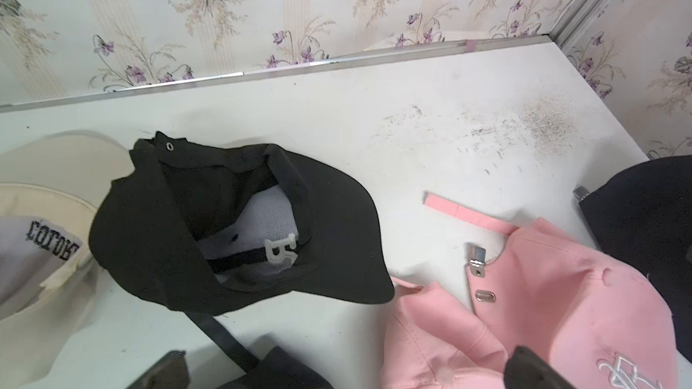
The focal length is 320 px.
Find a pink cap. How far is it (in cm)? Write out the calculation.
Pixel: (565, 296)
Edges: (385, 333), (674, 333)
Size in the image = 674 - 385 = 289 px
Physical size ≈ 28.8 cm
Distance from the camera = focal length × physical size / size in the image = 320 × 28.8 / 289 = 31.9 cm
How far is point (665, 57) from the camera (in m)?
0.540
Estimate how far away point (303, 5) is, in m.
0.454
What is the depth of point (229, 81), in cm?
46.1
